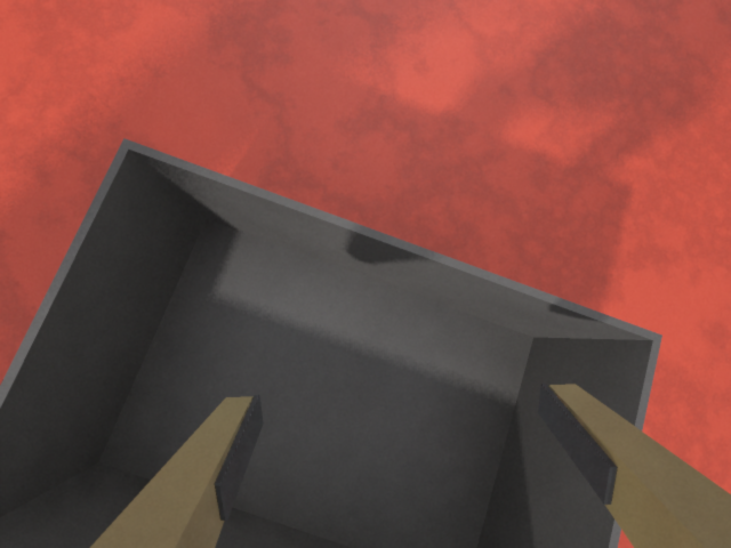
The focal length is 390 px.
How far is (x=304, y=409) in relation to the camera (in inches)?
8.37

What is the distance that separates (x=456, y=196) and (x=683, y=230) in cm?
15.2

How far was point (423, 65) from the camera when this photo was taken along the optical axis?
0.831 feet

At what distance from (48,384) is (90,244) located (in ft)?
0.176

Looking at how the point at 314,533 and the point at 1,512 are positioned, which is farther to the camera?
the point at 314,533

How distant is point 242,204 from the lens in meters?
0.160

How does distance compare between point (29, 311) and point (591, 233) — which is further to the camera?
point (591, 233)

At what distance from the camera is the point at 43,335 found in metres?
0.130

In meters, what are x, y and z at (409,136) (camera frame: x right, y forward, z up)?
(0.028, 0.245, 0.087)

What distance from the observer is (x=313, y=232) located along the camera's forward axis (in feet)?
0.538

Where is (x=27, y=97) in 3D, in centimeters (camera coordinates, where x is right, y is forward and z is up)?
(-19.8, 22.8, 10.3)

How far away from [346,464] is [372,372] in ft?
0.165

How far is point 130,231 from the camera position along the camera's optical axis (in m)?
0.157

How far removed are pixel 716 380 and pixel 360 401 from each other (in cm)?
22.0

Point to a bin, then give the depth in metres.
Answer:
(332, 363), 0.217 metres

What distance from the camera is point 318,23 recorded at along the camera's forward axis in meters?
0.251

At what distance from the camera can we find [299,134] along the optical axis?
0.239 metres

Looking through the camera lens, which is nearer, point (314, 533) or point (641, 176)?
point (314, 533)
